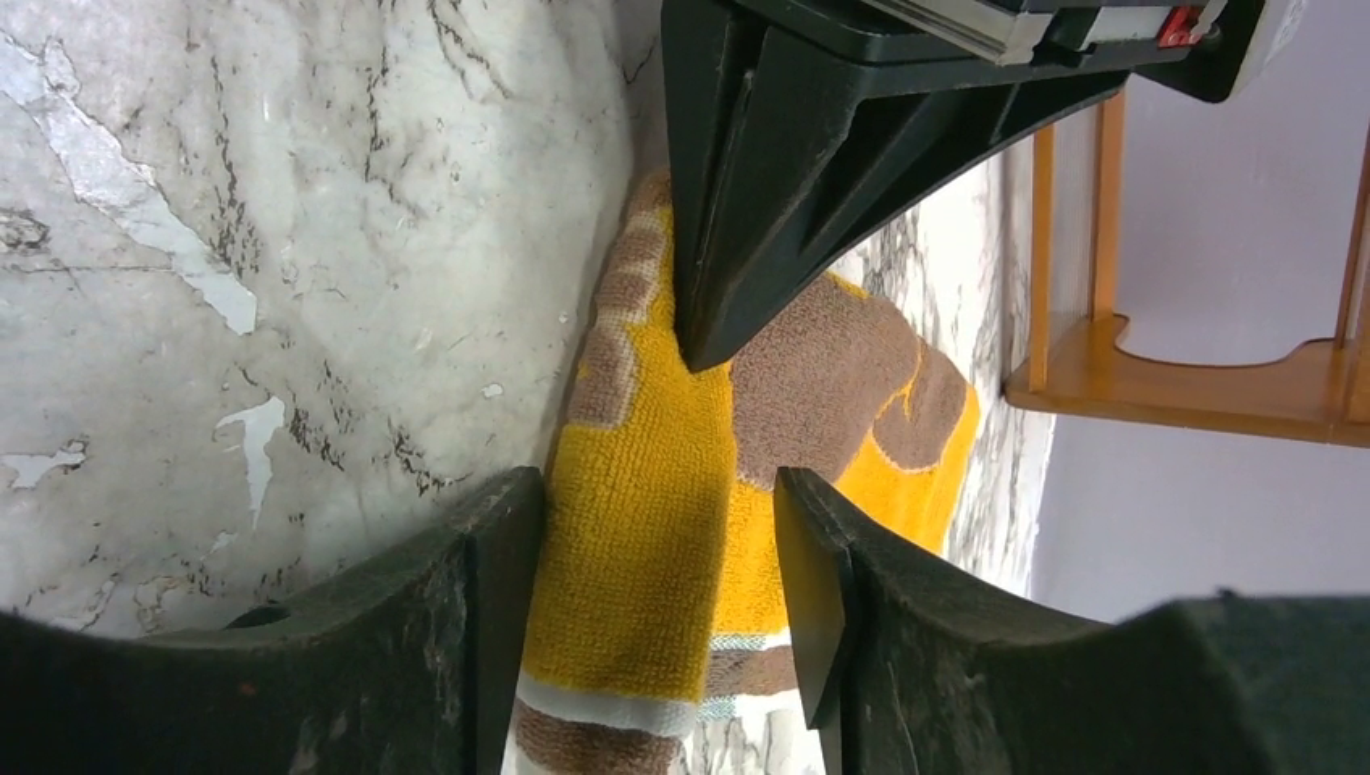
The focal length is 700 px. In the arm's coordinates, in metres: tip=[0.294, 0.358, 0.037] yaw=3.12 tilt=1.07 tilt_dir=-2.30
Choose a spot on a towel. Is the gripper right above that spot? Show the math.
Towel: at (839, 399)
Spot straight below the gripper: (658, 478)
Offset right in the picture ≈ 0.088 m
Offset up in the picture ≈ 0.006 m
Picture right, in the arm's axes = (cos(yaw), sin(yaw)) = (cos(3.12), sin(3.12)) = (-1.000, 0.022)
Picture up, in the arm's axes = (-sin(yaw), cos(yaw)) = (-0.022, -1.000)
Move = offset right · picture right + offset up · picture up = 0.088 · (-1.000, 0.022) + 0.006 · (-0.022, -1.000) = (-0.088, -0.004) m
Target = tip + move = (0.294, 0.358) + (-0.088, -0.004) = (0.206, 0.354) m
Distance to move = √((-0.088)² + (-0.004)²) = 0.088 m
Lined up (within 0.02 m)? 0.088 ≥ 0.02, so no
